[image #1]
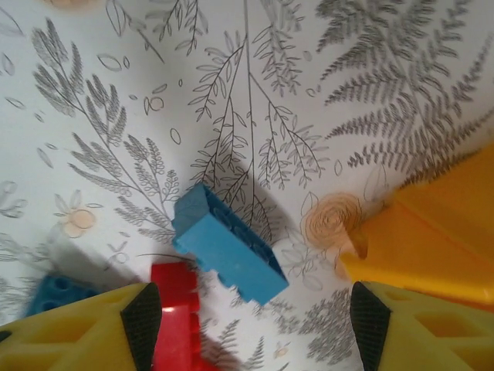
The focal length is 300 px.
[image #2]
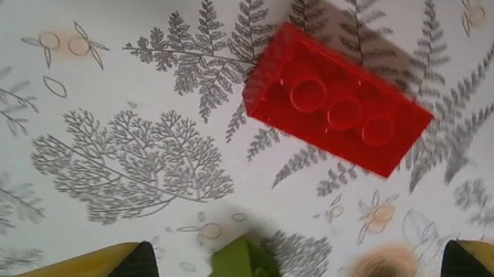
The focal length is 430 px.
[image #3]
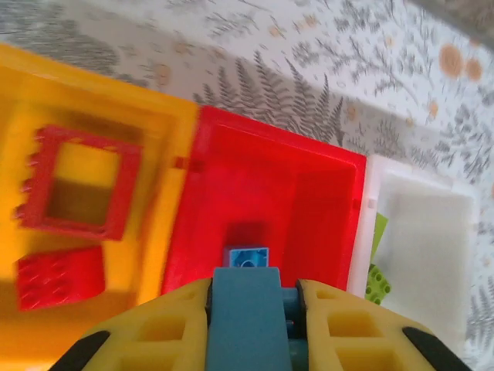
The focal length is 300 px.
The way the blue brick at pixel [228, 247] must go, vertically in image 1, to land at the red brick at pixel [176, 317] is down.
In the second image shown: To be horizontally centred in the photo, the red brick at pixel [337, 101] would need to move left.
